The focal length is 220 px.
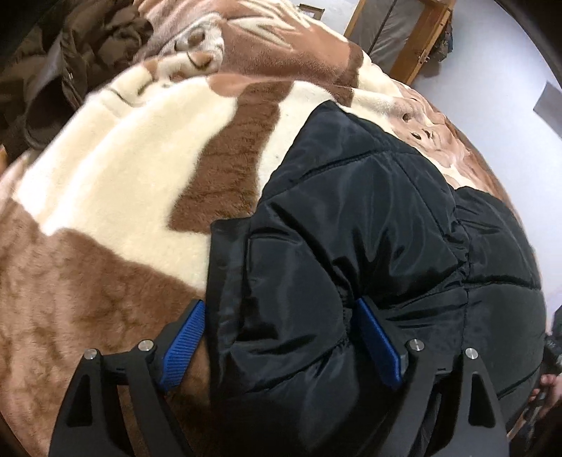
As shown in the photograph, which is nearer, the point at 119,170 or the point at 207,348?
the point at 207,348

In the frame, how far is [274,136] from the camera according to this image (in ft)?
0.736

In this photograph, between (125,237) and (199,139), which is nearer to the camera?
(125,237)

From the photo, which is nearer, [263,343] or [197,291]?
[263,343]

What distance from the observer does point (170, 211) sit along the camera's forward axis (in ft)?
0.474

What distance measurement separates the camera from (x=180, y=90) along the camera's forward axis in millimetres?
212

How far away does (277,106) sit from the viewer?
0.846 ft

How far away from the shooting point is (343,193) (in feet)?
0.326

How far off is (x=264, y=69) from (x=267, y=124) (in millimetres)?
209

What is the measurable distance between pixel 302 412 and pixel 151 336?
0.088 meters

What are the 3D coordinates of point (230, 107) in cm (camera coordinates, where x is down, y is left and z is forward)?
(-17.1, 6.1, 23.4)

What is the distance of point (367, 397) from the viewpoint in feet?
0.242

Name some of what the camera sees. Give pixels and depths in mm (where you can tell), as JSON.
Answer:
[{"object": "brown-and-cream fleece blanket", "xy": [116, 196], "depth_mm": 131}, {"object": "brown coat", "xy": [63, 66]}, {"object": "black puffer jacket", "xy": [369, 246], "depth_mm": 98}]

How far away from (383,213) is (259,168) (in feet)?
0.420

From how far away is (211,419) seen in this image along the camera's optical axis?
82 mm

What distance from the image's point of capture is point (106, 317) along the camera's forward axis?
94 millimetres

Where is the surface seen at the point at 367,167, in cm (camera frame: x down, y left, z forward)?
(-4.0, -4.9, 10.4)

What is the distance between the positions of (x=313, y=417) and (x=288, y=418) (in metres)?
0.011
